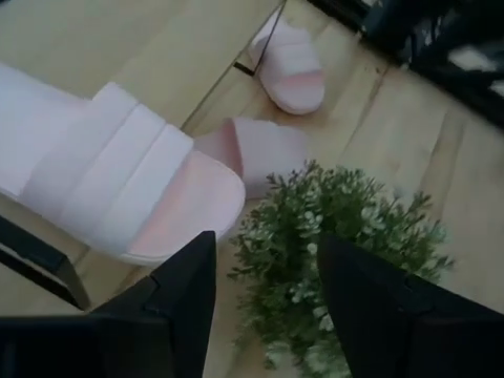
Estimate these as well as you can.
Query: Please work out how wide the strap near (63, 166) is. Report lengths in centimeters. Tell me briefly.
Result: The strap near (63, 166) is roughly 2.4 cm across.
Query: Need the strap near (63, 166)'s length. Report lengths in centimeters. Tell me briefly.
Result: The real-world length of the strap near (63, 166) comes to approximately 9.5 cm.
